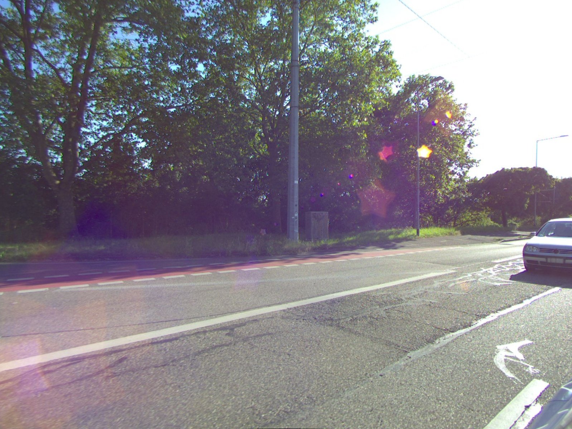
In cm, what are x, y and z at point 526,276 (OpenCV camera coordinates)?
(568, 141, 838)

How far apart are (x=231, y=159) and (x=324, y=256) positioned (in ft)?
20.5

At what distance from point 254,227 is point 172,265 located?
12105 mm

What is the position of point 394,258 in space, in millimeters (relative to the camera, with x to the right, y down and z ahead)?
(3637, 1419, 11895)

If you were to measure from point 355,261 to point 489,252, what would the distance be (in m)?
6.19

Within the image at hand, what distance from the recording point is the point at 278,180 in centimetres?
1857

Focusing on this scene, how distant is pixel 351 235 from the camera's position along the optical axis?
19.2 metres

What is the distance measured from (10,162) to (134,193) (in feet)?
18.0

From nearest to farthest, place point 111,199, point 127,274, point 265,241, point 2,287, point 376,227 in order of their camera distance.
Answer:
point 2,287 < point 127,274 < point 265,241 < point 111,199 < point 376,227

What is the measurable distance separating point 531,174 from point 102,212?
33584mm

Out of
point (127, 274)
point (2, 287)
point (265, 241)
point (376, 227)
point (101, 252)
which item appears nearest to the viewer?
point (2, 287)

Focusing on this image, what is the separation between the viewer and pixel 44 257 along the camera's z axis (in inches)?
473

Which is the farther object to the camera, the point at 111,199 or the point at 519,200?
the point at 519,200

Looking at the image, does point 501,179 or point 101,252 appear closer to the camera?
point 101,252

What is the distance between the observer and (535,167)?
102 ft

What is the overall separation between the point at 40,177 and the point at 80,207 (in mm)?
2619

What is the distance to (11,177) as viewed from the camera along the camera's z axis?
16284mm

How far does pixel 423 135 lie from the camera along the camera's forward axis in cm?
2472

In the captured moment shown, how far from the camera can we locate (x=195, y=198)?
2154 centimetres

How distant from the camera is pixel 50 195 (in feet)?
56.8

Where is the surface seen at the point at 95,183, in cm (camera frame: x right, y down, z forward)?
(-957, -148, 1784)

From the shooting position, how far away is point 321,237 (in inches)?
676

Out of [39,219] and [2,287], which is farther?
[39,219]
